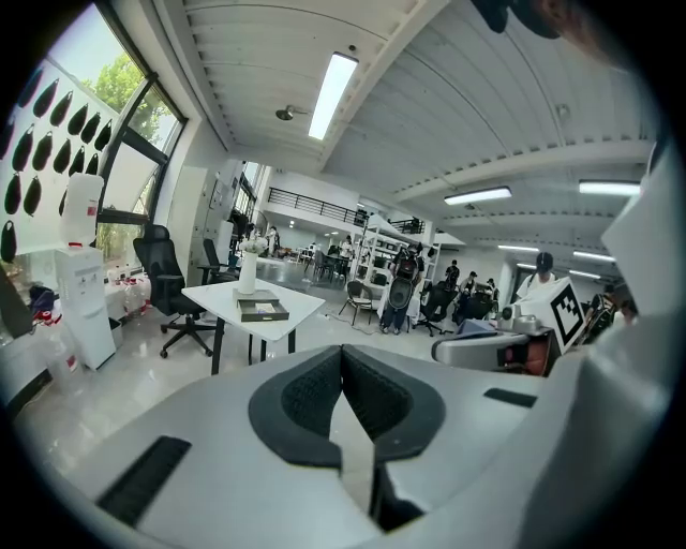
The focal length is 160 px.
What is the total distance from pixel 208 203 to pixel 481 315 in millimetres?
4800

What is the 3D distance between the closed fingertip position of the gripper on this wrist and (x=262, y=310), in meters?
0.785

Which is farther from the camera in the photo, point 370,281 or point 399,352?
point 370,281

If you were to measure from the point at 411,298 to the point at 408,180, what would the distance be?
7.635 ft

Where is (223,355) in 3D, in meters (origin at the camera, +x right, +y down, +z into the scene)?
(-1.095, 0.795, 1.218)

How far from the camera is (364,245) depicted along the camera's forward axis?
364.7 cm

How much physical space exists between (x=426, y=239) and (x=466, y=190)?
2059 mm

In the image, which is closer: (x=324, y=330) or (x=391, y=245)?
(x=324, y=330)

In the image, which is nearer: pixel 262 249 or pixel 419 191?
pixel 262 249

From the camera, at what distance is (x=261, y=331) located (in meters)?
0.613

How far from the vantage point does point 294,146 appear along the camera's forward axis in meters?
2.511

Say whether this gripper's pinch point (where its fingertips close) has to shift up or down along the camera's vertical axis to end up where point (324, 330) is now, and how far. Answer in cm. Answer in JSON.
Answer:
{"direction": "down", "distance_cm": 82.3}

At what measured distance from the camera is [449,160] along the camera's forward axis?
1.912 metres

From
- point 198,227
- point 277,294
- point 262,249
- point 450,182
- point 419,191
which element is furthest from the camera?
point 419,191

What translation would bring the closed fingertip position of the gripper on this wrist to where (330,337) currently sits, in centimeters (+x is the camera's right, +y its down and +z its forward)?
(-14.6, 86.1, 201.0)

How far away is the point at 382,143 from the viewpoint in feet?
6.610

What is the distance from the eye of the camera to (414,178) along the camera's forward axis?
2.767 metres

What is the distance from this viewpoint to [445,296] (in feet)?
8.870

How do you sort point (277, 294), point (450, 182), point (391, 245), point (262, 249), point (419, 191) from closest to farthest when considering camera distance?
1. point (262, 249)
2. point (277, 294)
3. point (450, 182)
4. point (419, 191)
5. point (391, 245)

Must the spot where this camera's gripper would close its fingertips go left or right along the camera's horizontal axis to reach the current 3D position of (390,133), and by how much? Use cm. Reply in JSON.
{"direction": "right", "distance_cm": 67.2}

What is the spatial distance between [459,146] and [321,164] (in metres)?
2.351

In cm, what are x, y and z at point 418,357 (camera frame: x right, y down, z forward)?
(109.9, 123.1, 199.9)

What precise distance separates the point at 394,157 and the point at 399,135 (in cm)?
52.4

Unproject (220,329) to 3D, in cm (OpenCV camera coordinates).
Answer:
(-76.9, 37.8, 86.2)

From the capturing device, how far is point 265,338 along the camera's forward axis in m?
0.593

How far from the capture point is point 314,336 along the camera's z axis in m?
2.044

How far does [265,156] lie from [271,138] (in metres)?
0.486
